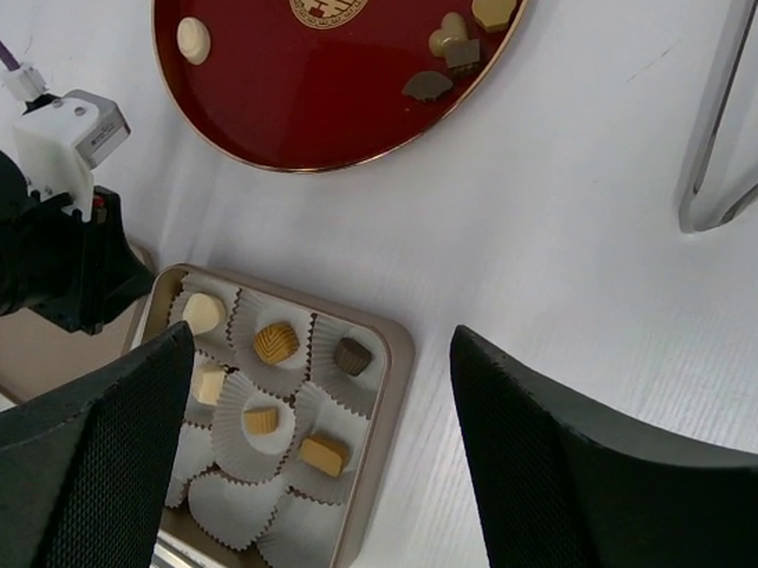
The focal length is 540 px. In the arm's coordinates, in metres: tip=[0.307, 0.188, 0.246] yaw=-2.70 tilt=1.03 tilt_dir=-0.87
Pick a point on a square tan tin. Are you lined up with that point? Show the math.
Square tan tin: at (391, 356)
Going straight down, the gripper lands at: (460, 332)
Error right in the image ~ -0.032 m
Error up in the image ~ -0.014 m
Image right, in the arm's axes = (cos(yaw), sin(yaw)) = (cos(-2.70), sin(-2.70)) = (-0.904, -0.427)
Image up, in the arm's axes = (-sin(yaw), cos(yaw)) = (0.427, -0.904)
Move = error right * image right + error up * image up = -0.032 * (-0.904, -0.427) + (-0.014) * (0.427, -0.904) = (0.023, 0.026) m
Goal = tip + move = (0.307, 0.188) + (0.023, 0.026) = (0.330, 0.214) m
Length of the move = sqrt(0.023**2 + 0.026**2) = 0.035 m
Lined up (within 0.02 m)? 0.035 >= 0.02, so no
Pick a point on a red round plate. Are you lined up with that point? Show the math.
Red round plate: at (302, 105)
Going straight down, the gripper lands at: (460, 332)
Error right in the image ~ -0.112 m
Error up in the image ~ 0.169 m
Image right, in the arm's axes = (cos(yaw), sin(yaw)) = (cos(-2.70), sin(-2.70)) = (-0.904, -0.427)
Image up, in the arm's axes = (-sin(yaw), cos(yaw)) = (0.427, -0.904)
Move = error right * image right + error up * image up = -0.112 * (-0.904, -0.427) + 0.169 * (0.427, -0.904) = (0.173, -0.105) m
Goal = tip + move = (0.307, 0.188) + (0.173, -0.105) = (0.480, 0.083) m
Length of the move = sqrt(0.173**2 + (-0.105)**2) = 0.202 m
Lined up (within 0.02 m)? 0.202 >= 0.02, so no
